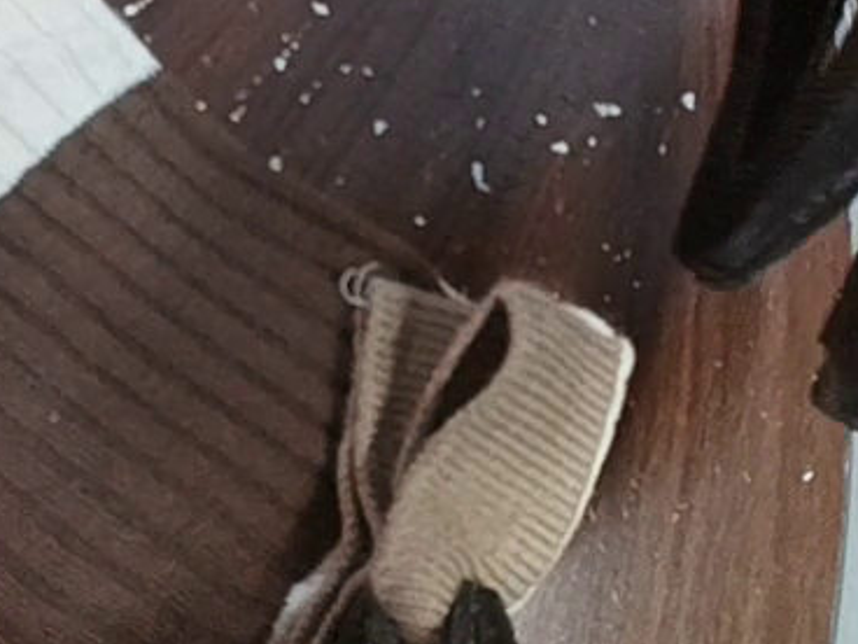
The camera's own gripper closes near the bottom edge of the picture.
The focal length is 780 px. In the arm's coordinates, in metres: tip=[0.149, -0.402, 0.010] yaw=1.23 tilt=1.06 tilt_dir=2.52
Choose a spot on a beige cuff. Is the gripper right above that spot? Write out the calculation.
Beige cuff: at (490, 430)
Where the gripper would land: (424, 620)
Offset right in the image ~ 0.003 m
Offset up in the image ~ 0.024 m
Image right, in the arm's axes = (cos(yaw), sin(yaw)) = (cos(1.23), sin(1.23)) = (0.334, 0.942)
Image up, in the arm's axes = (-sin(yaw), cos(yaw)) = (-0.942, 0.334)
Move = offset right * image right + offset up * image up = 0.003 * (0.334, 0.942) + 0.024 * (-0.942, 0.334) = (-0.022, 0.011) m
Goal = tip + move = (0.149, -0.402) + (-0.022, 0.011) = (0.127, -0.391) m
Distance to move = sqrt((-0.022)**2 + 0.011**2) = 0.025 m
Lined up (within 0.02 m)? 0.025 >= 0.02, so no
